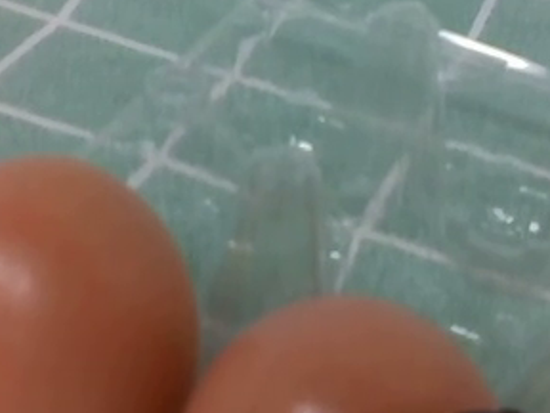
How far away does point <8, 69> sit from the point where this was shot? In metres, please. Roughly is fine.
about 0.27 m

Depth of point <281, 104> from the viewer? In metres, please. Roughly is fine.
about 0.27 m

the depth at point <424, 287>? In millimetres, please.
about 227 mm

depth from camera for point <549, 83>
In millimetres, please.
about 290 mm

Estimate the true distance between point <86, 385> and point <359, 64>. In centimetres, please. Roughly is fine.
about 16 cm

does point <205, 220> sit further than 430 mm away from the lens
nope

